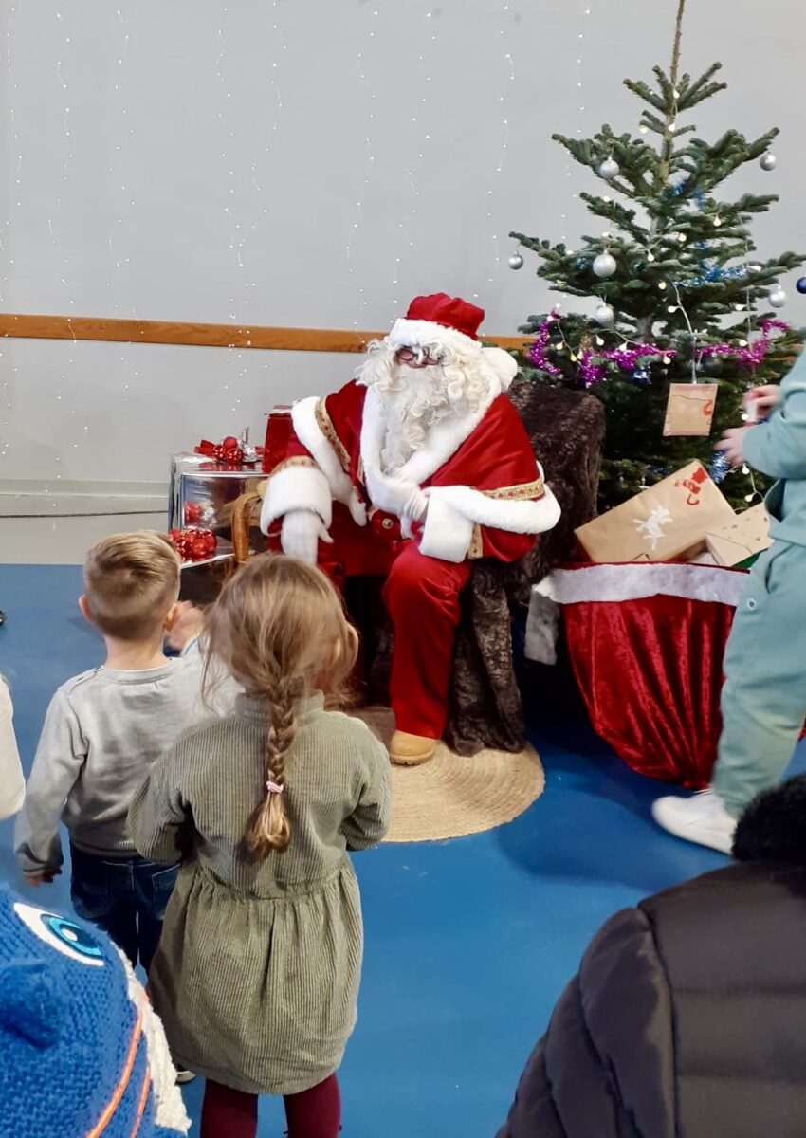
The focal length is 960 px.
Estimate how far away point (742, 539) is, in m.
2.90
